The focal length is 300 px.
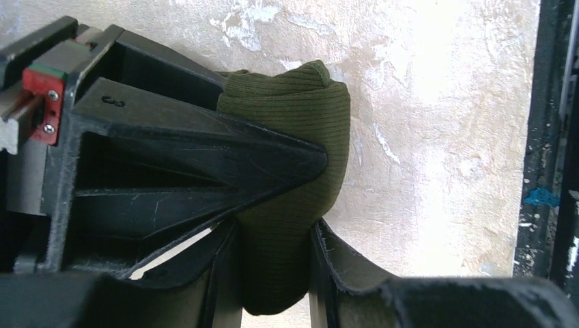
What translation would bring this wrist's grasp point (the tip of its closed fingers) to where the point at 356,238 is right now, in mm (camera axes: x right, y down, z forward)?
(40, 14, 7)

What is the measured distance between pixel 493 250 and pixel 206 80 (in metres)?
0.160

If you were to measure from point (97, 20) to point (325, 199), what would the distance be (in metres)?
0.138

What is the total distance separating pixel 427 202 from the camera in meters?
0.146

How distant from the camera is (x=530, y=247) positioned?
14.7cm

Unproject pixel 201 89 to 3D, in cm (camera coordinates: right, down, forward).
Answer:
(-3.7, -3.1, 12.0)

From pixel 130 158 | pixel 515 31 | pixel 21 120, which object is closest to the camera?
pixel 21 120

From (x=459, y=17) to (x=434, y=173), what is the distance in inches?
2.71

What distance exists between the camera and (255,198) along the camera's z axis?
11.1 centimetres

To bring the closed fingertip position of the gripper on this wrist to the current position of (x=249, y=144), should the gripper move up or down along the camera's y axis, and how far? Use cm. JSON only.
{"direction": "up", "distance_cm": 3.1}

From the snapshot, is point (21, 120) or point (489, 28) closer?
point (21, 120)

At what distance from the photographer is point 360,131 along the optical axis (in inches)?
5.54

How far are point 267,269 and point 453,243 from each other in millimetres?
99

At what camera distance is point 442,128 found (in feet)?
0.445

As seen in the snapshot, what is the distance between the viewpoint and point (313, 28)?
13.1 centimetres

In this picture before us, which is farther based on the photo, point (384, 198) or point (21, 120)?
point (384, 198)

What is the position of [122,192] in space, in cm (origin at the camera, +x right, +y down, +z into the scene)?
(-5.3, 0.8, 9.0)

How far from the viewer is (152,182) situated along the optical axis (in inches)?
3.77

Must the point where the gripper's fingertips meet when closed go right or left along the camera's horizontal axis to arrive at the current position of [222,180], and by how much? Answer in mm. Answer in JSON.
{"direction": "left", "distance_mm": 18}

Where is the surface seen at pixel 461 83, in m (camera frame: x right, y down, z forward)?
(0.074, -0.036, 0.130)

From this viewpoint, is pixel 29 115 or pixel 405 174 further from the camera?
pixel 405 174

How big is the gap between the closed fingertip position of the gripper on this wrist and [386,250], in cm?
6.1

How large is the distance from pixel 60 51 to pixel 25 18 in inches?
3.77

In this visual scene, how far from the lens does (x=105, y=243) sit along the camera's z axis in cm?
10.4

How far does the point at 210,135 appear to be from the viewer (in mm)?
91

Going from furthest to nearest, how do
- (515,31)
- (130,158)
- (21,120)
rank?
(515,31)
(130,158)
(21,120)
